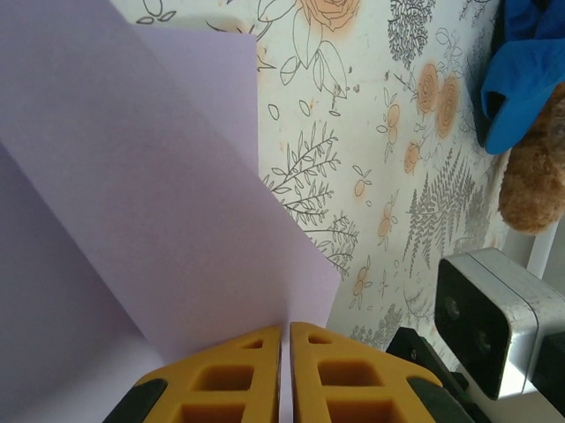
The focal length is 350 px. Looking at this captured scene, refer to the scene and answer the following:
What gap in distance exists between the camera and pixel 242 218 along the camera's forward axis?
7.3 centimetres

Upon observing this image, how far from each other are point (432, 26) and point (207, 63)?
14.8cm

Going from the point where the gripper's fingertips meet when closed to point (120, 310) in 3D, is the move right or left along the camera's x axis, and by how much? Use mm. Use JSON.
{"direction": "left", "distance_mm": 42}

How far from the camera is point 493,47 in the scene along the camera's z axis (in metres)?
0.27

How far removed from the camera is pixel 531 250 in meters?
0.66

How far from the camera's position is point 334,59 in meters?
0.13

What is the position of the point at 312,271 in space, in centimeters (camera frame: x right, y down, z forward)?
(0.9, 1.6, 9.4)

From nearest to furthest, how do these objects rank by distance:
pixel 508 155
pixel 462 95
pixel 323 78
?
pixel 323 78, pixel 462 95, pixel 508 155

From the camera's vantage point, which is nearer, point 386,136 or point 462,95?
point 386,136

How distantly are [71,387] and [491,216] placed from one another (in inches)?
18.87

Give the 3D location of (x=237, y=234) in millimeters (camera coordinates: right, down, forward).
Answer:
(-9, 5, 73)

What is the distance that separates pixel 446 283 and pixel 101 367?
5.02 inches

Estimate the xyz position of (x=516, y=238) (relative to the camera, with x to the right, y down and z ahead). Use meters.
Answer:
(0.465, 0.052, 0.672)

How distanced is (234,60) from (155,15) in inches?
0.94

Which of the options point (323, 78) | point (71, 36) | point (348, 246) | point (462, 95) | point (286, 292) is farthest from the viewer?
point (462, 95)

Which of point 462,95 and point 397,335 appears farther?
point 462,95

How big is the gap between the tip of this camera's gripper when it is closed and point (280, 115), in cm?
6.9

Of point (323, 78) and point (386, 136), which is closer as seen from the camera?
point (323, 78)

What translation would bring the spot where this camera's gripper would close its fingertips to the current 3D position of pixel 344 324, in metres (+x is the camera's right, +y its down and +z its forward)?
(0.034, 0.026, 0.094)

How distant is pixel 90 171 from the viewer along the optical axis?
6.4 cm

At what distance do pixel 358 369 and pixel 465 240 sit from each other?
0.34 m

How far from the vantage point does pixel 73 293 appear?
7.7 centimetres

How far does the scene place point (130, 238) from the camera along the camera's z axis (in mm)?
68

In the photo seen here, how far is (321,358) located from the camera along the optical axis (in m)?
0.07

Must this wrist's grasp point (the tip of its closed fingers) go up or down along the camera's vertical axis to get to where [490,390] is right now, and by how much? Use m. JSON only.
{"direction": "down", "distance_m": 0.032}

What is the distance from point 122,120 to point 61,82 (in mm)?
11

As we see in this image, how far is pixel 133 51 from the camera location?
0.205 feet
